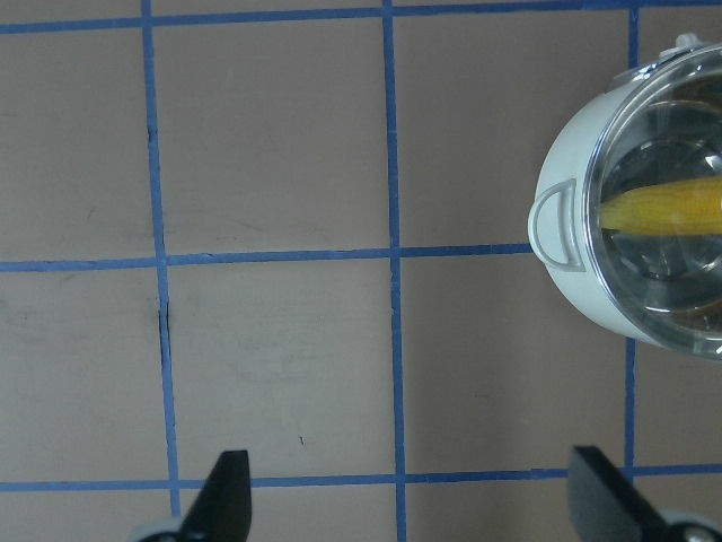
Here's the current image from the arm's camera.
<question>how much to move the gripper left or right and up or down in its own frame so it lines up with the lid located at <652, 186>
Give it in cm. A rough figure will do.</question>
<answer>right: 24 / up: 10</answer>
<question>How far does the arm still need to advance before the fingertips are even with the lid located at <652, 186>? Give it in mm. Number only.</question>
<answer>301</answer>
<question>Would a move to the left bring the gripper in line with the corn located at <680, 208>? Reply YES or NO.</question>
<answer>NO.</answer>
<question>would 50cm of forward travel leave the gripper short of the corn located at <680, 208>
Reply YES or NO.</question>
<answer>NO.</answer>
